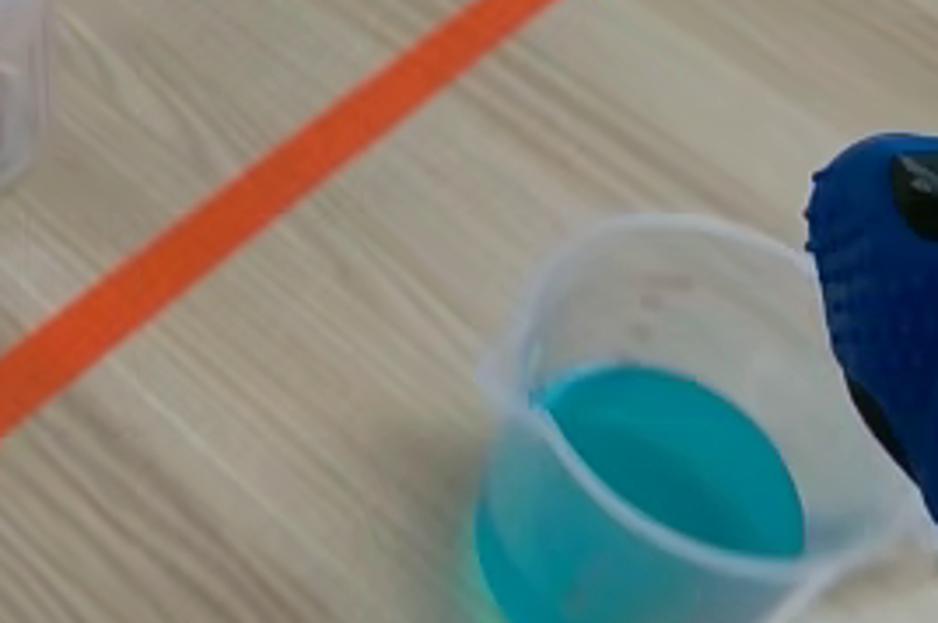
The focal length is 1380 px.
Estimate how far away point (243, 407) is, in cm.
37.8
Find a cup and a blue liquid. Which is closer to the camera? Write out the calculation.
Cup: pixel (684, 470), depth: about 34.4 cm
Blue liquid: pixel (596, 596), depth: about 30.4 cm
Depths: 30.4 < 34.4
Closer: blue liquid
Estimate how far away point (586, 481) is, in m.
0.28
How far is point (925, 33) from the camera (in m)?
0.51
